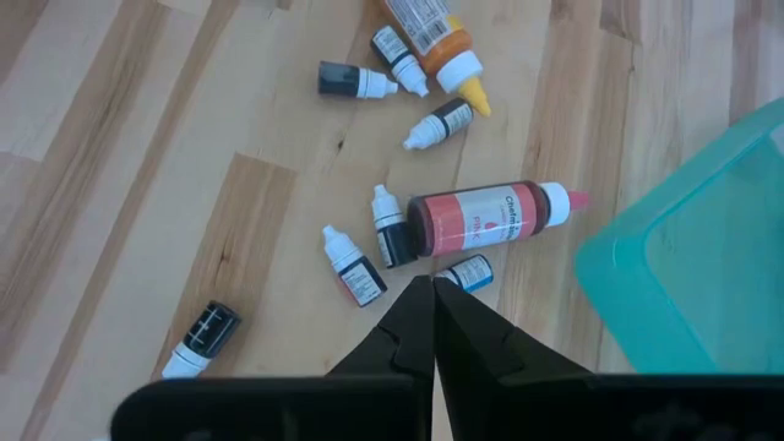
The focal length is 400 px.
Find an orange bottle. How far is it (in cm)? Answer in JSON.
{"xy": [436, 36], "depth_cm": 24.0}
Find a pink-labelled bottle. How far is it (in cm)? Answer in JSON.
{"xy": [463, 219], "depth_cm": 21.8}
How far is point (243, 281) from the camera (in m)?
0.218
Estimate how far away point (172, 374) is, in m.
0.189
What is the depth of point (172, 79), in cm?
22.9
